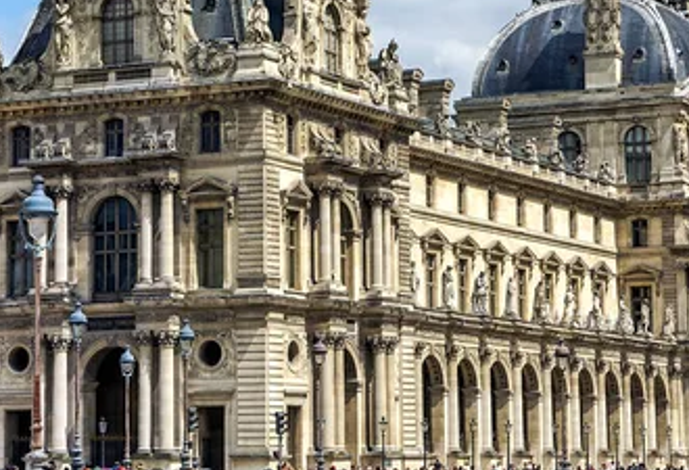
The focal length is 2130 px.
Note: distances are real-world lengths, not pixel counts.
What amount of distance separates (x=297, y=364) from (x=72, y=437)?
823 centimetres

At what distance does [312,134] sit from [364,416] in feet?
34.7

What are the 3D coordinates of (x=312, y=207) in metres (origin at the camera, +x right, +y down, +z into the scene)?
(-1.15, -0.96, 75.68)

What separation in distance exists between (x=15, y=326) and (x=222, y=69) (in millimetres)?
11882

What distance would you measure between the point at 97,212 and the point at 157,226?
2.73 m

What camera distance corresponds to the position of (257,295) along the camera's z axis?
72083 mm

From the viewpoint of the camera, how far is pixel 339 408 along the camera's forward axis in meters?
76.6

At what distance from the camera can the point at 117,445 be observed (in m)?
75.2

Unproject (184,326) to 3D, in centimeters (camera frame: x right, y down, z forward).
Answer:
(-517, 297, 6892)

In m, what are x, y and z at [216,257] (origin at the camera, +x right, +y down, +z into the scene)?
(-4.43, 0.79, 73.58)

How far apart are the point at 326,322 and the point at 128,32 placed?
1245 cm

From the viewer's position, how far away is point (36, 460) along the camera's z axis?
132 ft

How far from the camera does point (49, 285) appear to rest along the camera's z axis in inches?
2946

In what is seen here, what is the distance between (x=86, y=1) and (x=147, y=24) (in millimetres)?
2628

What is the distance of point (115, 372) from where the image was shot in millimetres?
75398

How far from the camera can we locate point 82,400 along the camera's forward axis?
74267 millimetres

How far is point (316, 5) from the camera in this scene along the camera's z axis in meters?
76.9

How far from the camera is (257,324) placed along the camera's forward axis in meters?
72.4
